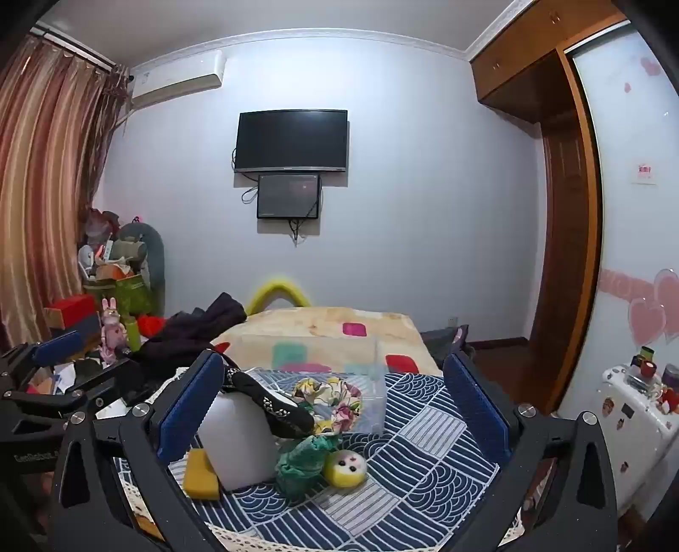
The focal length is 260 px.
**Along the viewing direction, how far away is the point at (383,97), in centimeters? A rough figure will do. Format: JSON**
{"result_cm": 150}

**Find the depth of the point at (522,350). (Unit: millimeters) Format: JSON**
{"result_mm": 1830}

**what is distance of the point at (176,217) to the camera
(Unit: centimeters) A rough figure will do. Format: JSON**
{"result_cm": 162}

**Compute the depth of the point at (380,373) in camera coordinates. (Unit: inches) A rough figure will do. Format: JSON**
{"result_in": 13}

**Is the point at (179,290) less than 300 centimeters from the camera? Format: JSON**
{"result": true}

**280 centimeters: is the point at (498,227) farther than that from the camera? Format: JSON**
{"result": false}

